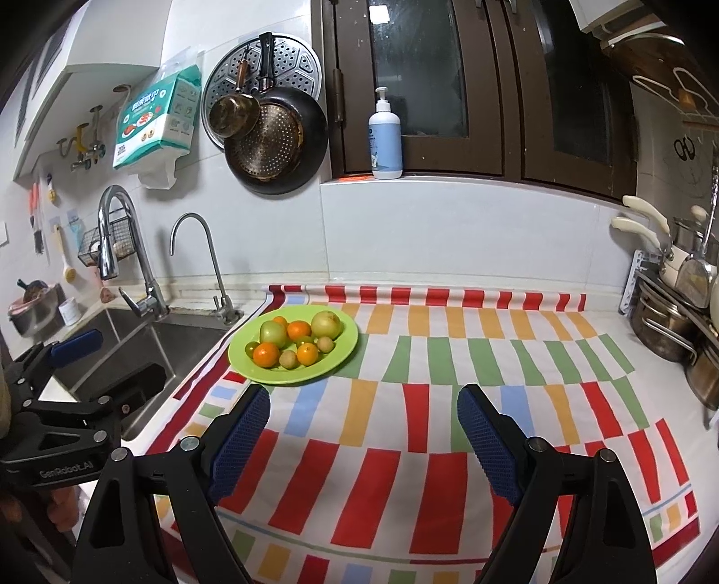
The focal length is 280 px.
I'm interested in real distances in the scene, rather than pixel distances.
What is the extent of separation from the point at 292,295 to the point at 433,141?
1.491ft

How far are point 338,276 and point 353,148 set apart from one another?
10.99 inches

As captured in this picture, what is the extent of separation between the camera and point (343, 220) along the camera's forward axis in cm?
52.8

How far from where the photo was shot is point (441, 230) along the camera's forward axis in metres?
0.502

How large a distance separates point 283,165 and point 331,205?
0.413ft

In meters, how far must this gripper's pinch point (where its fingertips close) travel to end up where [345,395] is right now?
0.239

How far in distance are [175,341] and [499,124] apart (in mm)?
853

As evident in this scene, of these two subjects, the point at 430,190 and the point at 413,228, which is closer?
the point at 430,190

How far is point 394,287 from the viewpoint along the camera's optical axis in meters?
0.551

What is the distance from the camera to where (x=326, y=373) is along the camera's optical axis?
39.6 cm

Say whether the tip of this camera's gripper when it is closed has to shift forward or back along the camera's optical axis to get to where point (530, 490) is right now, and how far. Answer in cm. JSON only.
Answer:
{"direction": "back", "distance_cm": 7.8}

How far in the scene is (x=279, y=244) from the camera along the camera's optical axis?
57.7cm

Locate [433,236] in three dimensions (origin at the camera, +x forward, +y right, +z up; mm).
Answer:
(512, 136, 139)

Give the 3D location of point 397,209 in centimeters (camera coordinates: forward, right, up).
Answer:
(49.8, 6.4, 18.9)

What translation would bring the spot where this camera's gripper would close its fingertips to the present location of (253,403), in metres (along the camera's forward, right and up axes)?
(-0.033, -0.044, 0.000)

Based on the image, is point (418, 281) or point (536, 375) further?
point (418, 281)

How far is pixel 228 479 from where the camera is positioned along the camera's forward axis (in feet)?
0.221

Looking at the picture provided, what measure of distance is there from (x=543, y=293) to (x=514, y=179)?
9.86 inches

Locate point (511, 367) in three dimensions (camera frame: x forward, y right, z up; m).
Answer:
(0.374, 0.225, -0.089)

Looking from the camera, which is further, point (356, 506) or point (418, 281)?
point (418, 281)

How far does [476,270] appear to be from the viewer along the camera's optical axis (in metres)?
0.526

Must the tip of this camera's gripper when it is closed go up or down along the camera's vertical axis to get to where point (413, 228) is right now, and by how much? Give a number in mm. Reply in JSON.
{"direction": "up", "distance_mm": 191}

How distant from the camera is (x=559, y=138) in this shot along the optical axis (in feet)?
1.317

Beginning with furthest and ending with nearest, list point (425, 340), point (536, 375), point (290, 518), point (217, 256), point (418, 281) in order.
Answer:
point (217, 256), point (418, 281), point (425, 340), point (536, 375), point (290, 518)

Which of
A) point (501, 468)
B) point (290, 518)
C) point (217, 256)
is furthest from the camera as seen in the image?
point (217, 256)

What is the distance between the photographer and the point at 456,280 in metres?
0.544

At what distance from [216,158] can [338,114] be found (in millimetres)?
287
